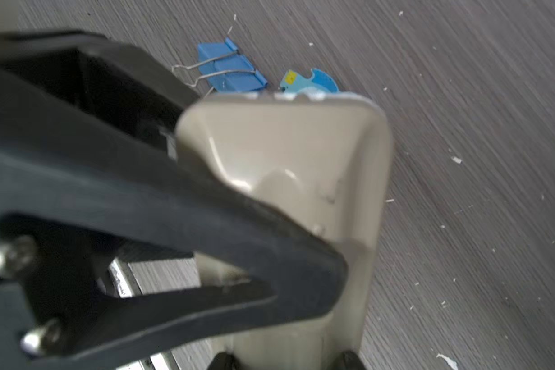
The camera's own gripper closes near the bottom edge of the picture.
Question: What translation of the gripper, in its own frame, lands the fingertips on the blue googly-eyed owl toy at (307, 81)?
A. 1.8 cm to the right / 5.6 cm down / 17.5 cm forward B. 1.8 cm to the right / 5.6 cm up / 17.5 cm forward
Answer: B

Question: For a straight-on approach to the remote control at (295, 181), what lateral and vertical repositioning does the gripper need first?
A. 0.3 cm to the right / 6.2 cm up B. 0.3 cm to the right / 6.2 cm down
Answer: A

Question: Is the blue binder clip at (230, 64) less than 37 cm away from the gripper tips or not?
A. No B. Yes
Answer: B

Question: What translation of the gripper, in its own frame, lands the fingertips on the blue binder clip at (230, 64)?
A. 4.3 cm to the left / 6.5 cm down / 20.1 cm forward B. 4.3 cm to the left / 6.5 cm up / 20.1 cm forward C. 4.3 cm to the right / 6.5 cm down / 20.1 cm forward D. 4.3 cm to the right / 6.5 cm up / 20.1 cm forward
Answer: B

